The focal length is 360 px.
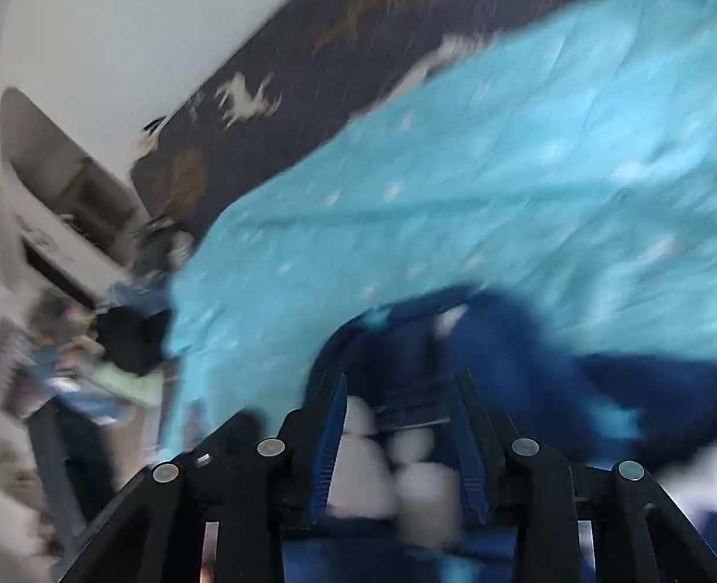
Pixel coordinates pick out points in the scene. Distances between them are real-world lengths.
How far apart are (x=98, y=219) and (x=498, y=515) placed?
3.20 metres

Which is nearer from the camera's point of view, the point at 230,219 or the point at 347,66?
the point at 347,66

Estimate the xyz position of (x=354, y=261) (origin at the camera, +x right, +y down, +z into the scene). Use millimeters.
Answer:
(-6, -40, 490)

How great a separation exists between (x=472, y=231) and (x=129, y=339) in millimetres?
964

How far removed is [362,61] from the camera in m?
0.58

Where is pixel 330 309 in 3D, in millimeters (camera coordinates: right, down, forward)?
(-38, 24, 494)

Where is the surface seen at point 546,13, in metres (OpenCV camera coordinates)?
(0.248, -0.387, 0.339)

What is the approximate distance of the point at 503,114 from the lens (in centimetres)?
36.4

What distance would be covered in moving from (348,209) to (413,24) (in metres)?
0.36

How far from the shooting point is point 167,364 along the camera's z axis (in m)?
0.94

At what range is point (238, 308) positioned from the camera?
697 mm

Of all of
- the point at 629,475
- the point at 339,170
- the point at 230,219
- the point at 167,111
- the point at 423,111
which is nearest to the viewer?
the point at 629,475

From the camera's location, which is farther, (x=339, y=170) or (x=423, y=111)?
(x=339, y=170)

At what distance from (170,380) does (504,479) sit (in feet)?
3.40

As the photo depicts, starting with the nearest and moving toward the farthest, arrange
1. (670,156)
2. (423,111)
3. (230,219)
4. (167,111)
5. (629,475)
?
1. (629,475)
2. (670,156)
3. (423,111)
4. (230,219)
5. (167,111)

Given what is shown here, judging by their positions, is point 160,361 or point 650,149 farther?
point 160,361

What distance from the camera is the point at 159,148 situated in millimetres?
1010

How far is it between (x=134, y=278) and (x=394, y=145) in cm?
93.7

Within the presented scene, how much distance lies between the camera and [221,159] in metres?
0.88

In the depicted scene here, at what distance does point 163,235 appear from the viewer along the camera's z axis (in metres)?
0.94

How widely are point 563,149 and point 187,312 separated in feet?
2.93

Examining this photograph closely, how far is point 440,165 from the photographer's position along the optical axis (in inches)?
16.25

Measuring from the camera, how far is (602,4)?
10.85 inches
